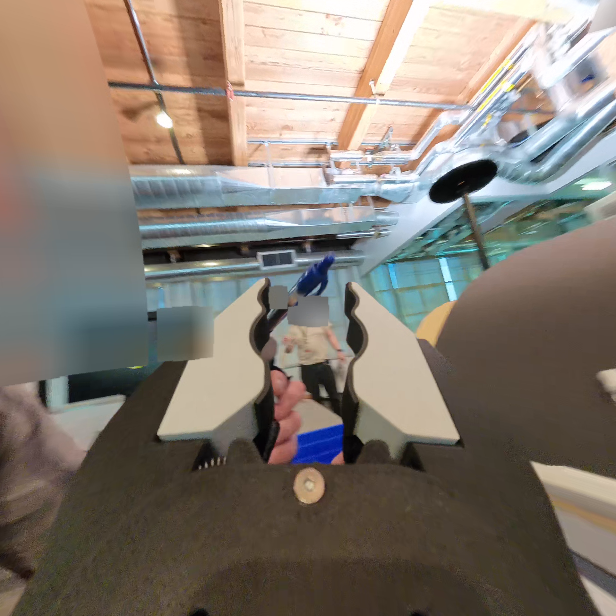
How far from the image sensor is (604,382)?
18.4 centimetres

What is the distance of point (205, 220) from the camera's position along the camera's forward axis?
3.32 meters

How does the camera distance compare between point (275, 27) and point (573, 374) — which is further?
point (275, 27)

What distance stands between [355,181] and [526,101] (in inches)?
81.96

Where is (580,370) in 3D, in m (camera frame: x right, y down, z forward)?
(0.219, 0.050, 0.208)

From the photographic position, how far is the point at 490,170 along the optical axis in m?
1.58

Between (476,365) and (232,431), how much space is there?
0.31 metres

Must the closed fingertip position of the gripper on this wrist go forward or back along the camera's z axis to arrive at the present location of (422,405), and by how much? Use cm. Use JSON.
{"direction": "back", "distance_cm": 8.3}

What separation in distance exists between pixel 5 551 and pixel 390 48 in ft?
9.94

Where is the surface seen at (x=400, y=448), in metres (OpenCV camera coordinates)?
(0.023, 0.034, 0.063)

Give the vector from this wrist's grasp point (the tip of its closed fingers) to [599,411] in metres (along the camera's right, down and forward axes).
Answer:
(0.204, 0.087, 0.029)

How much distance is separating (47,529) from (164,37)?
289.4 centimetres

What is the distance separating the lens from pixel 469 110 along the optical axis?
258.6cm

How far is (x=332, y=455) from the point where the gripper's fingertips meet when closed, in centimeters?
57.0

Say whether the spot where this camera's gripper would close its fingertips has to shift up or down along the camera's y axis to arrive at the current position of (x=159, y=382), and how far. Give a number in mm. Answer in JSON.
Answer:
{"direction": "down", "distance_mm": 36}

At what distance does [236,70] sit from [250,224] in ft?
5.51

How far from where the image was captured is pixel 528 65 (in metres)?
1.97

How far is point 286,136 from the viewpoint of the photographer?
2.99 meters

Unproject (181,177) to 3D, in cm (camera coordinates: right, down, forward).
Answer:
(-126.2, -130.0, 257.0)

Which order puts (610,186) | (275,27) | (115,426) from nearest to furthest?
(115,426), (275,27), (610,186)

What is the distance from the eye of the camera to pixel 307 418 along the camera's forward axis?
1.38 m

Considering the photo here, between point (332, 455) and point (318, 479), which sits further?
point (332, 455)

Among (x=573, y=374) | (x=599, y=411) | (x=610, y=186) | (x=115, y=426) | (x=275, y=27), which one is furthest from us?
(x=610, y=186)

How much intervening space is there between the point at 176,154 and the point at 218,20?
4.523 ft

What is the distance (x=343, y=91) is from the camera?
2.57 metres

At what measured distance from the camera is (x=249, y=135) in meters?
2.86
